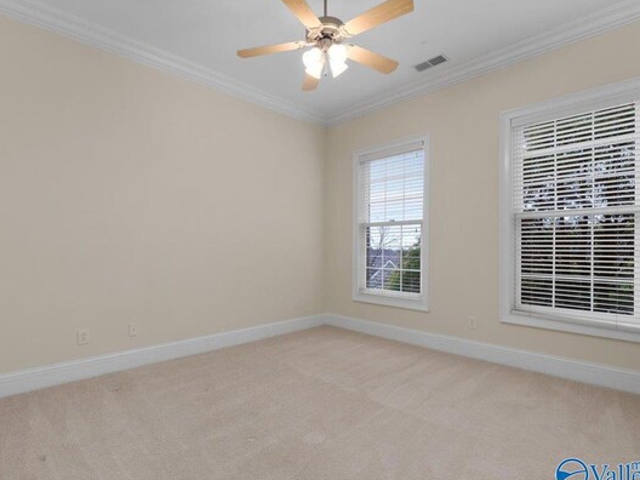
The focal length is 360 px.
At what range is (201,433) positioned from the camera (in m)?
2.14

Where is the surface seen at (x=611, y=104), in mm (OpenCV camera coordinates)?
(2333, -1087, 3109)

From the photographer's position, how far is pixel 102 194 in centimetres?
303

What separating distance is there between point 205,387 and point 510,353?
110 inches

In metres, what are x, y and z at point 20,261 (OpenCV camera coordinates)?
(-2.30, 0.16, 2.59)

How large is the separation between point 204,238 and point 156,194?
671mm

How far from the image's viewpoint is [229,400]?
8.54 feet

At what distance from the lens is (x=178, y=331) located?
3.56m

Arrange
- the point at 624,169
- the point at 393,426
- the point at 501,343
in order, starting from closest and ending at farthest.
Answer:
the point at 393,426, the point at 624,169, the point at 501,343

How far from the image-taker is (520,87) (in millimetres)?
3536

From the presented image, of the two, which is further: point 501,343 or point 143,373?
point 501,343

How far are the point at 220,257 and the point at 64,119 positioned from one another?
74.9 inches

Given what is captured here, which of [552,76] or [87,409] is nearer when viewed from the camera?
[87,409]

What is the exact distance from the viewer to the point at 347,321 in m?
4.90

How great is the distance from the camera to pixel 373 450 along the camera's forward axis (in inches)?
80.2

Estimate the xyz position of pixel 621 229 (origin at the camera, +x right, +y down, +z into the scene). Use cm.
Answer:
(237, -8, 305)

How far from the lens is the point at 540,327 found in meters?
3.39

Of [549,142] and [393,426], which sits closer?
[393,426]

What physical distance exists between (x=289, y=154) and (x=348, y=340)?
97.5 inches

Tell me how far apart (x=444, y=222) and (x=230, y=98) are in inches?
109

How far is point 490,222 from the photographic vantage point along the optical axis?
3708mm

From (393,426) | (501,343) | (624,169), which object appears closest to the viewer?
(393,426)

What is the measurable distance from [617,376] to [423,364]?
4.73 feet
